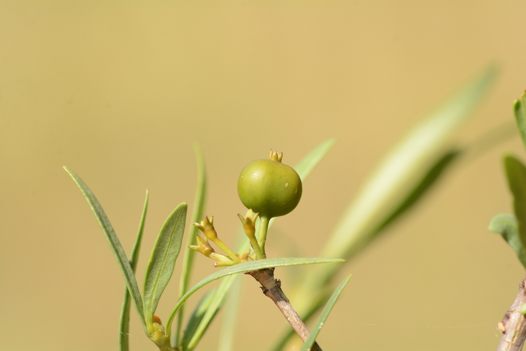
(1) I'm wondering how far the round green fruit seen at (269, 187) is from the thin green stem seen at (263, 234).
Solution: 0.007 meters
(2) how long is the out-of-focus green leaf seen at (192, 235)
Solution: 0.034 meters
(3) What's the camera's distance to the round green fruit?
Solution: 0.076 meters
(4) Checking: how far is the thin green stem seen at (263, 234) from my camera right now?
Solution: 0.078 meters
